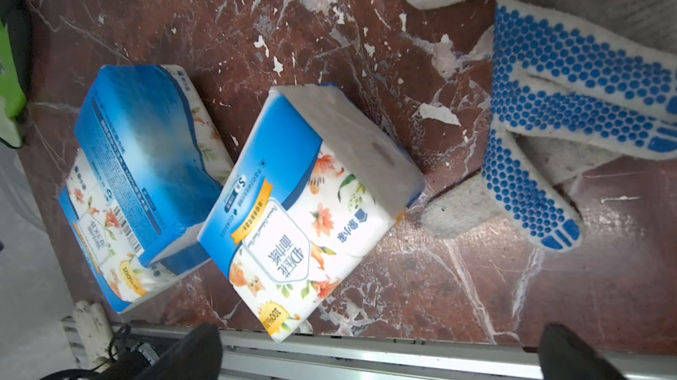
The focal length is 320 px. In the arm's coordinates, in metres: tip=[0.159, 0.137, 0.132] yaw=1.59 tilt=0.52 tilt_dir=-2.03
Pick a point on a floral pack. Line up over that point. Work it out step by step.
Floral pack: pixel (322, 183)
Spot straight below the gripper: (469, 197)
Error right in the image ≈ -0.060 m
Error up in the image ≈ 0.019 m
Image right, in the arm's axes = (cos(yaw), sin(yaw)) = (cos(1.59), sin(1.59)) = (-0.019, 1.000)
Image up, in the arm's axes = (-sin(yaw), cos(yaw)) = (-1.000, -0.019)
Move = error right × image right + error up × image up = -0.060 × (-0.019, 1.000) + 0.019 × (-1.000, -0.019) = (-0.018, -0.060) m
Goal = tip + move = (0.159, 0.137) + (-0.018, -0.060) = (0.141, 0.077) m
Length of the move = √((-0.018)² + (-0.060)²) = 0.063 m
Lined up before the move (within 0.02 m)? 0.063 ≥ 0.02, so no
